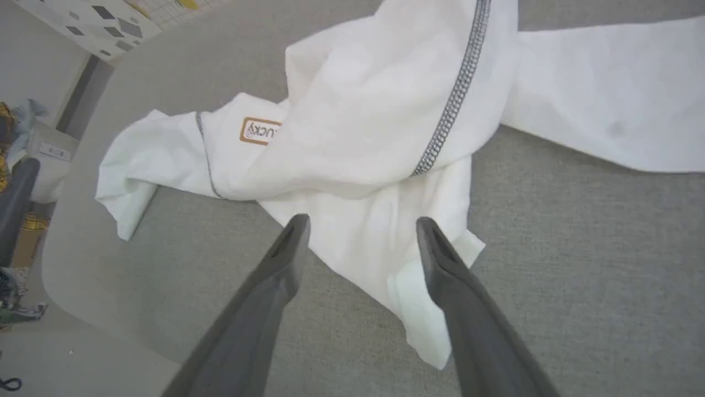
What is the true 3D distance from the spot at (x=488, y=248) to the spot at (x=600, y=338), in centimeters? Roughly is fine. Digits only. 6
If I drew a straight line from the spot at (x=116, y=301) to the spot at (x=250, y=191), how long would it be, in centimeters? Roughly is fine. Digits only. 21
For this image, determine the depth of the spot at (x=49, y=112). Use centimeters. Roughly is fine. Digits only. 144
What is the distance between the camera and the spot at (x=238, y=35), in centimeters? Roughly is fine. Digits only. 34
